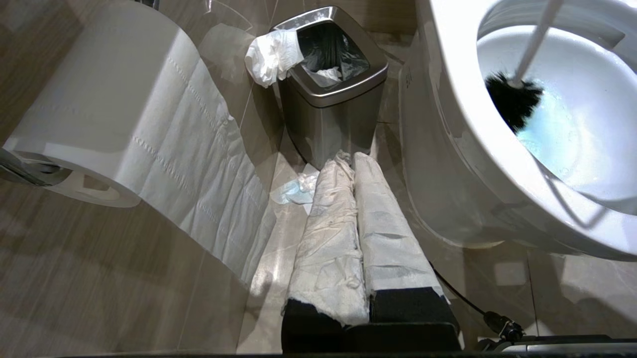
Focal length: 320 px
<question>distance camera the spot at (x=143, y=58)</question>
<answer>18.0 centimeters</answer>
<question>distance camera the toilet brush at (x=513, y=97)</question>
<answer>59.1 centimeters</answer>
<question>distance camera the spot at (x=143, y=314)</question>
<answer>33.5 centimeters</answer>
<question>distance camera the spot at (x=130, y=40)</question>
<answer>17.8 centimeters</answer>
